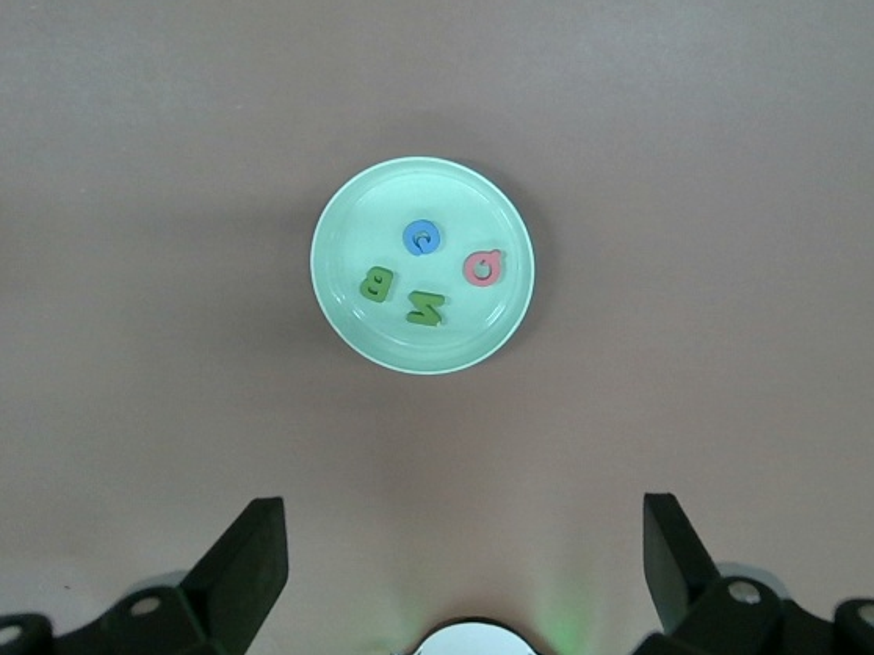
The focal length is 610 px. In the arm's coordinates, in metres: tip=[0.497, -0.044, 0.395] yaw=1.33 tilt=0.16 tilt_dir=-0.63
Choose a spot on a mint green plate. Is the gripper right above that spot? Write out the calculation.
Mint green plate: at (404, 296)
Where the gripper would land: (514, 238)
Error right in the picture: about -0.102 m
Error up in the picture: about -0.057 m
Picture right, in the arm's axes = (cos(yaw), sin(yaw)) = (cos(1.33), sin(1.33)) = (0.238, 0.971)
Picture up, in the arm's axes = (-sin(yaw), cos(yaw)) = (-0.971, 0.238)
Move = error right * picture right + error up * picture up = -0.102 * (0.238, 0.971) + (-0.057) * (-0.971, 0.238) = (0.031, -0.113) m
Goal = tip + move = (0.497, -0.044) + (0.031, -0.113) = (0.528, -0.157) m
Distance to move = sqrt(0.031^2 + (-0.113)^2) = 0.117 m
Lined up (within 0.02 m)? 0.117 >= 0.02, so no
